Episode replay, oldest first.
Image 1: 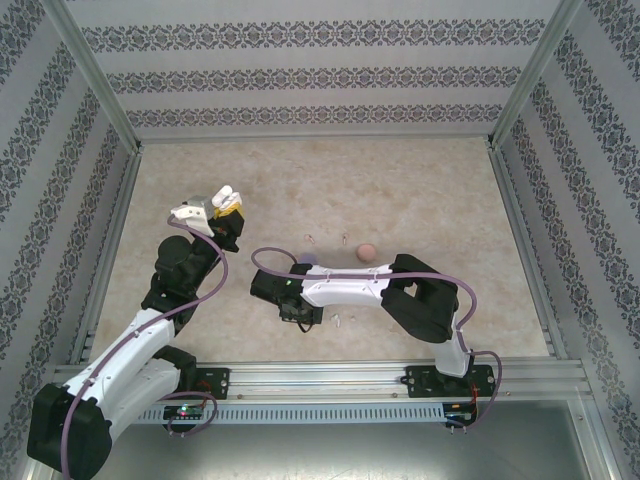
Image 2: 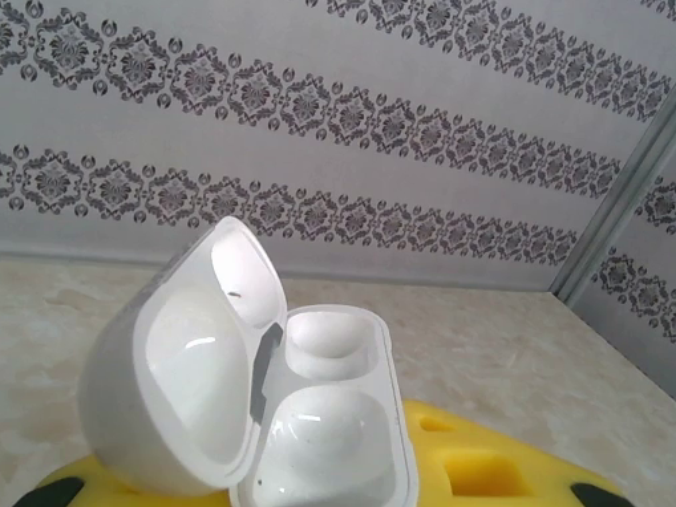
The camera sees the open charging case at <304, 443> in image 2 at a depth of 69 mm.
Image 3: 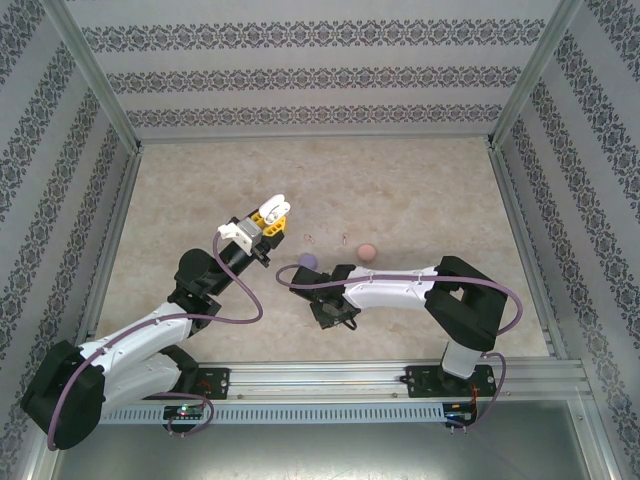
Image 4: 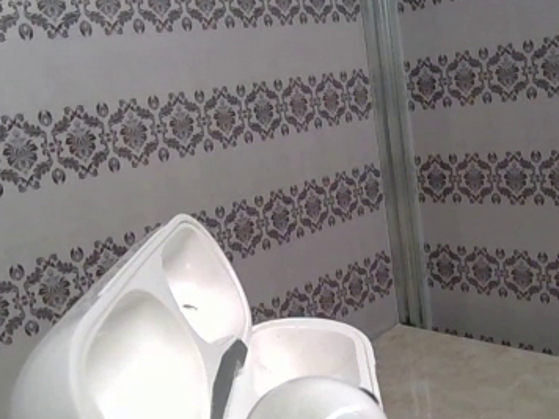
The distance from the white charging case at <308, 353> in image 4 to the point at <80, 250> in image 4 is 557 mm.
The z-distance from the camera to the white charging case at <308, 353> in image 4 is 98 mm.
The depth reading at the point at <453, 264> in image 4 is 896 mm.
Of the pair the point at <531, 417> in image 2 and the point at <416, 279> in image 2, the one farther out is the point at <416, 279> in image 2.
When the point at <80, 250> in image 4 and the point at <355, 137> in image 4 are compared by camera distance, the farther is the point at <355, 137> in image 4.
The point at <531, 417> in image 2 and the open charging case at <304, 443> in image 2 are 570 mm apart.
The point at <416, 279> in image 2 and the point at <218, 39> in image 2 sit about 454 mm from each other.
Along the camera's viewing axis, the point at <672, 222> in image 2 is 803 mm out.
